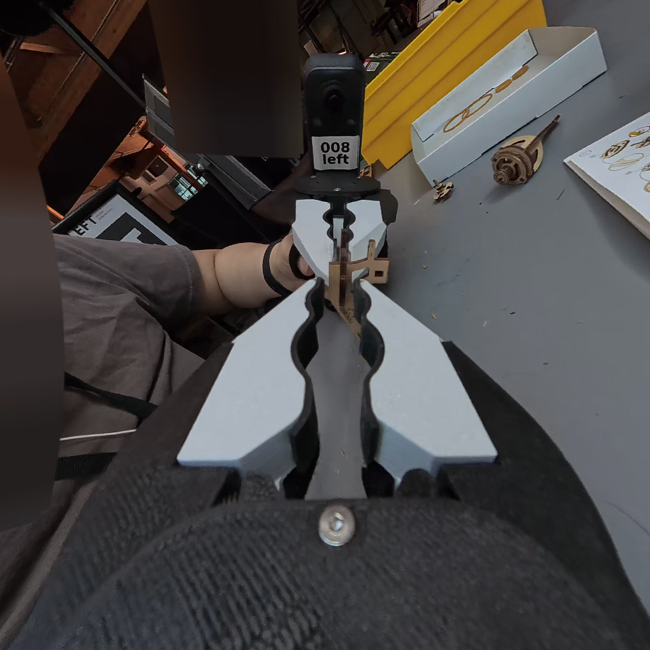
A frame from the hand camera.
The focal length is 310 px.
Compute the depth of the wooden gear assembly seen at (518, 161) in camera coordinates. I'd say 217 millimetres.
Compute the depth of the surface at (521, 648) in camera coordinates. I'd say 40 millimetres.
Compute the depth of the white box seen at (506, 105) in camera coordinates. I'd say 270 millimetres.
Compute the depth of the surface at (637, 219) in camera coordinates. I'd say 141 millimetres.
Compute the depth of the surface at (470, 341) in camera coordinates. I'd say 177 millimetres.
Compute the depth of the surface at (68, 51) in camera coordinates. I'd say 3744 millimetres.
